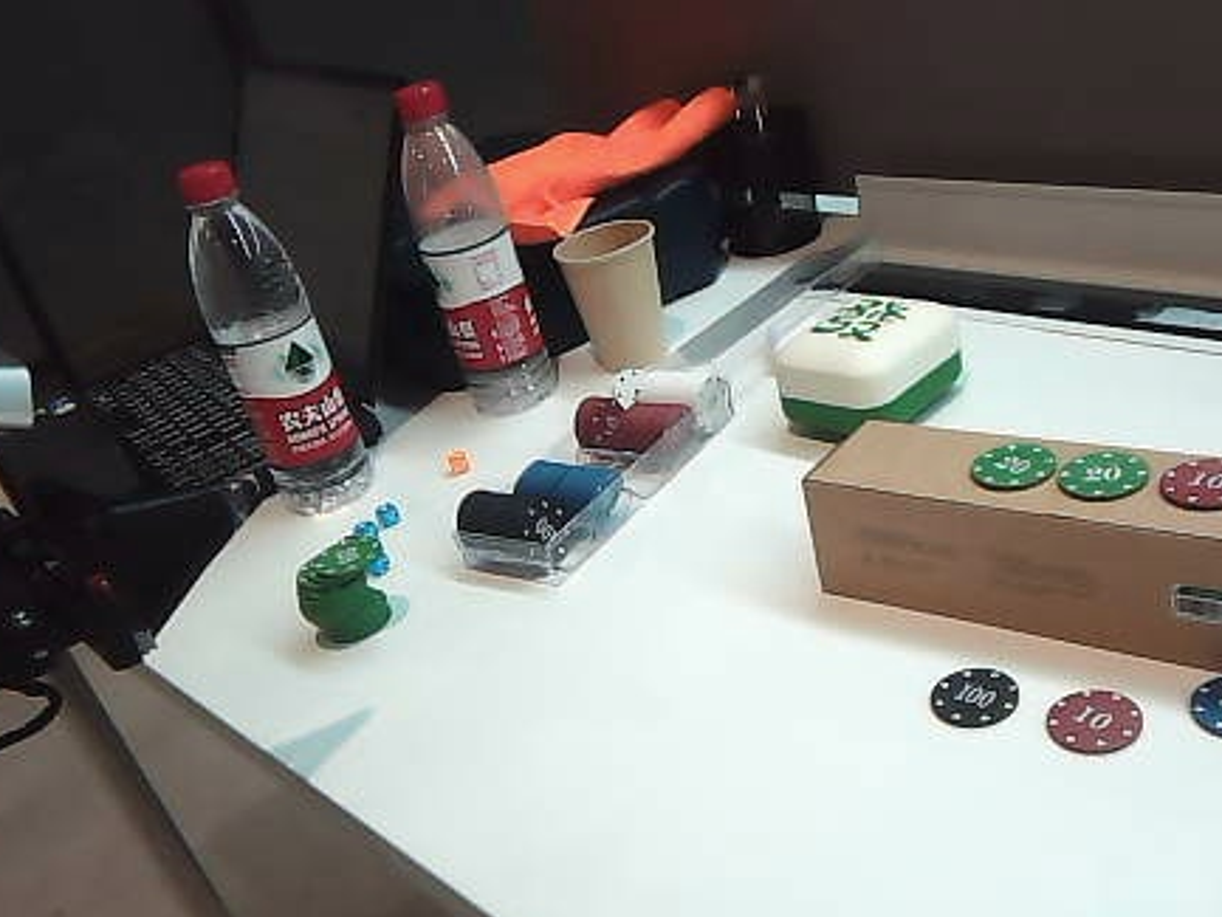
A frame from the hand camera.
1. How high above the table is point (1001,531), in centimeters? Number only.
5.4
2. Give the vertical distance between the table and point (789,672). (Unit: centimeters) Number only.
0.0
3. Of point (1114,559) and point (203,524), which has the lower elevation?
point (1114,559)
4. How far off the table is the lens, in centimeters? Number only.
37.5
